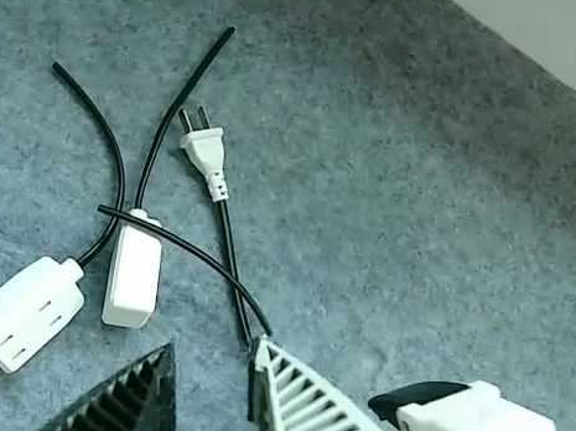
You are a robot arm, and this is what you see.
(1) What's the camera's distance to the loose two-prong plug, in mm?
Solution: 303 mm
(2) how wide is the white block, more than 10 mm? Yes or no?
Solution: Yes
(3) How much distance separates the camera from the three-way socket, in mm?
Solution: 245 mm
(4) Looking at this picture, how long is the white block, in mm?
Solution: 47 mm
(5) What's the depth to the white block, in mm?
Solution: 257 mm
